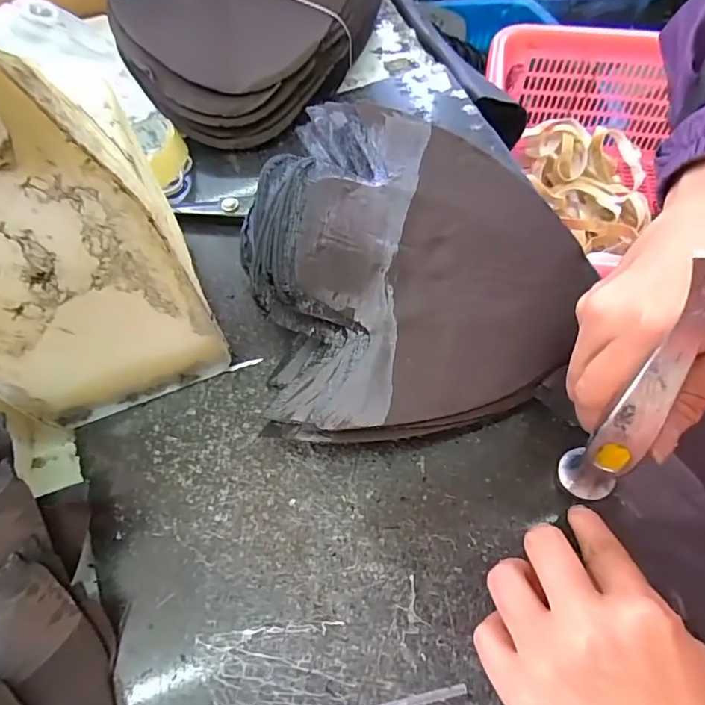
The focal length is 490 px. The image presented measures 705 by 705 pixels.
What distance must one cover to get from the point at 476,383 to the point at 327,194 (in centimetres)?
12.8

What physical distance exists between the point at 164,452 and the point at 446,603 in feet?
0.574

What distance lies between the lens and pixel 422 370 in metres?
0.255

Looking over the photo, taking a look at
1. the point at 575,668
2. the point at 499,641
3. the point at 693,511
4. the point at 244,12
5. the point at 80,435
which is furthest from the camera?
the point at 244,12

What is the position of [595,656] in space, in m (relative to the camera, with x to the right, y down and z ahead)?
(0.086, 0.108, 0.166)

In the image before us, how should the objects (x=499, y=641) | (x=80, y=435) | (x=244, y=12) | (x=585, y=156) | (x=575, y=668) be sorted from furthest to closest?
(x=585, y=156) → (x=244, y=12) → (x=80, y=435) → (x=499, y=641) → (x=575, y=668)

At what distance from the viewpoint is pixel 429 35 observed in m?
0.483

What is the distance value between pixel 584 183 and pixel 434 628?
0.572 meters

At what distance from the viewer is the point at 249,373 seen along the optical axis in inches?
11.83

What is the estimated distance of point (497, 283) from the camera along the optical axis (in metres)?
0.278

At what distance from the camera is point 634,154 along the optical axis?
57.4 cm

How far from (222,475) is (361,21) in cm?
38.0

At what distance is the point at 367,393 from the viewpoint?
0.814 ft

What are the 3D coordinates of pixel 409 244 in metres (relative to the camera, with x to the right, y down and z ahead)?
(0.032, -0.060, 0.279)

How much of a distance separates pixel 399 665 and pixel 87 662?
14.9 centimetres

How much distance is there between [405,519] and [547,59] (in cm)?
70.4

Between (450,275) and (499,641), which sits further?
(450,275)

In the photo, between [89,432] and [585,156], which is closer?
[89,432]

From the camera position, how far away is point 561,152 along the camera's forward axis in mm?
620

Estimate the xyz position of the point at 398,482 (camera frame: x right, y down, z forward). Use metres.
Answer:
(0.025, 0.072, 0.264)

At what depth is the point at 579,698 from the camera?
6.64 inches

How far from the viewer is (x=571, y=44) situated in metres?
0.679

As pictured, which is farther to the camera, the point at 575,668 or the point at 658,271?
the point at 658,271
